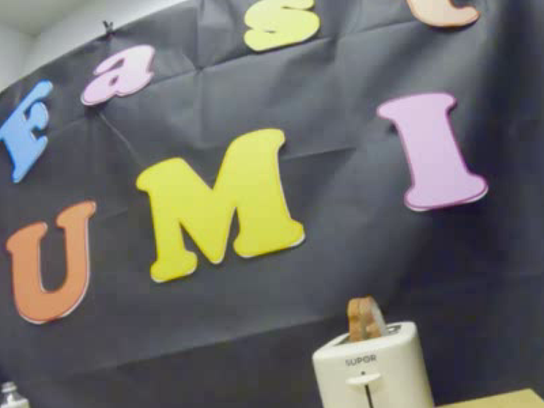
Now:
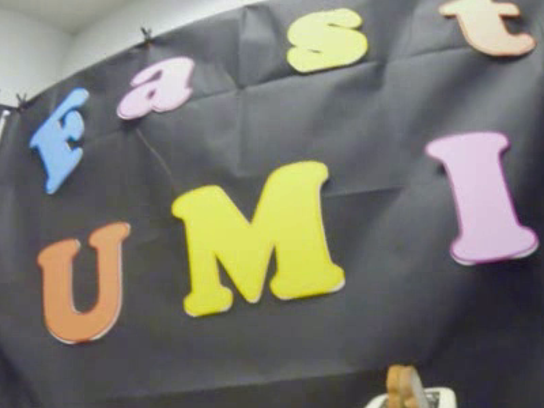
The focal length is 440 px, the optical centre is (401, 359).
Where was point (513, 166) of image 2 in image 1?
[460, 122]
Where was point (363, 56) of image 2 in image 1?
[316, 33]
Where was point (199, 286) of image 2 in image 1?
[164, 252]
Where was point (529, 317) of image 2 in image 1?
[486, 260]
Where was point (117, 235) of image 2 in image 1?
[83, 214]
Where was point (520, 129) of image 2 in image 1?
[466, 90]
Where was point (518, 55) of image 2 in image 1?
[463, 25]
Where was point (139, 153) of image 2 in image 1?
[103, 135]
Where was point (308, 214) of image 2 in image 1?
[266, 175]
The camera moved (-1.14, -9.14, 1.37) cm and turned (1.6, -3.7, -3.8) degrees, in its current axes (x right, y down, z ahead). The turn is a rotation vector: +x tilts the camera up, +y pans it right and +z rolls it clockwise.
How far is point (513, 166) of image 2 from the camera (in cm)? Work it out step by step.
Match in image 1: (460, 122)
Lens distortion: too large to triangulate
Estimated depth ≈ 74.7 cm
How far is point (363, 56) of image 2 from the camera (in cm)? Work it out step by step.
Match in image 1: (316, 33)
Lens distortion: too large to triangulate
Estimated depth ≈ 75.5 cm
